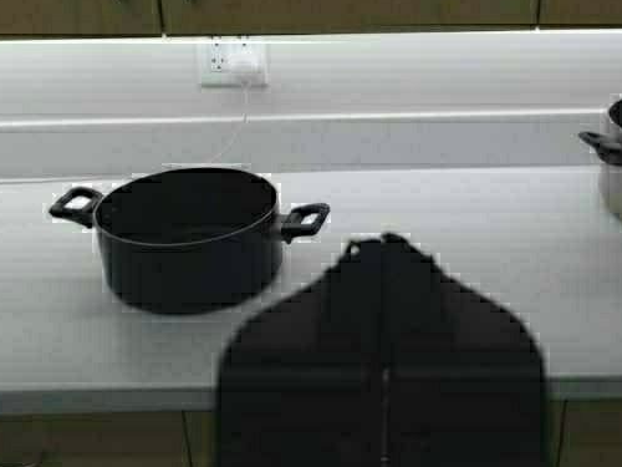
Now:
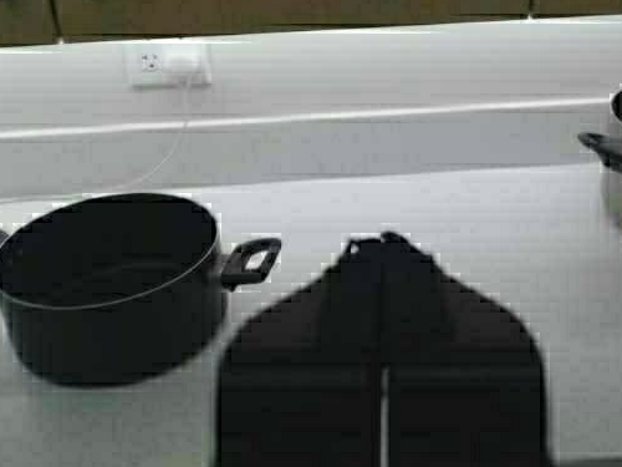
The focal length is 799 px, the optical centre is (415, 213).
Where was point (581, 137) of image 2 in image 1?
[581, 135]
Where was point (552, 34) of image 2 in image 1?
[561, 50]
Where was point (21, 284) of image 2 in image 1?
[113, 235]
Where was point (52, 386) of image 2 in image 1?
[138, 315]
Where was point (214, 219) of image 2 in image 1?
[274, 188]
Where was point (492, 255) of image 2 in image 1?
[502, 233]
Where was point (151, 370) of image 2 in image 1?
[219, 303]
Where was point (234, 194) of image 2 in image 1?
[283, 179]
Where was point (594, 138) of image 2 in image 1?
[592, 136]
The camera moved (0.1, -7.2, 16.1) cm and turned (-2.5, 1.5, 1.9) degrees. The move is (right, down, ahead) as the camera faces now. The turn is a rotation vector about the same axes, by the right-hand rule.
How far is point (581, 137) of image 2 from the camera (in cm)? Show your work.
In image 1: (581, 135)
Lens distortion: small
Corrected for the turn = (581, 135) rotated by (2.5, -1.5, -1.9) degrees = (557, 95)
Disparity in y = 95 - 137 = -42 px
Pixels from centre = 95 - 213 = -118 px
Depth = (focal length * move down - pixels from centre * move ahead) / disparity = (799 * (-7.2) - (-118) * 16.1) / (-42) = (-5752.8 - (-1899.8)) / (-42) = -3853 / (-42) = 91.7 cm
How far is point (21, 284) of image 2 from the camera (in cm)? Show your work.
In image 1: (113, 235)
Lens distortion: small
Corrected for the turn = (113, 235) rotated by (2.5, -1.5, -1.9) degrees = (89, 211)
Disparity in y = 211 - 284 = -73 px
Pixels from centre = 211 - 213 = -2 px
Depth = (focal length * move down - pixels from centre * move ahead) / disparity = (799 * (-7.2) - (-2) * 16.1) / (-73) = (-5752.8 - (-32.2)) / (-73) = -5720.6 / (-73) = 78.4 cm
